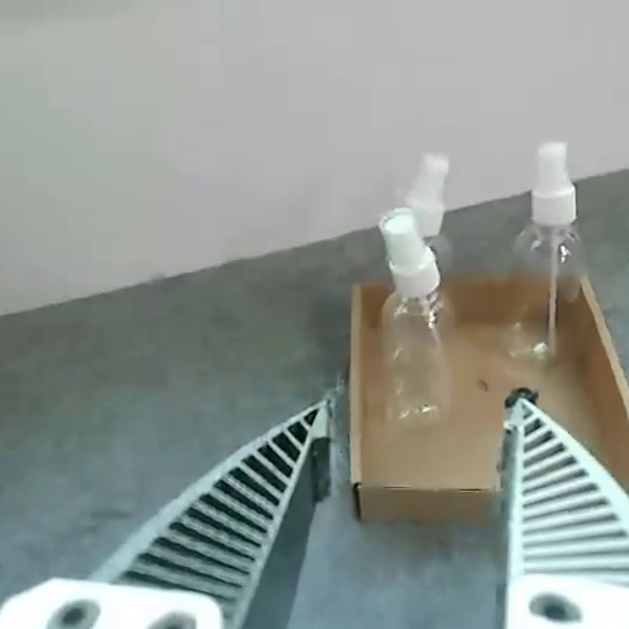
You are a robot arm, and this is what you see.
Input: Is the bottle @ (415, 312) too wide to fit between gripper fingers that open to 0.79in?
Output: Yes.
Input: With respect to the picture, does the cardboard box @ (434, 473) head down or up to reach the bottle @ (415, 312)?
Output: up
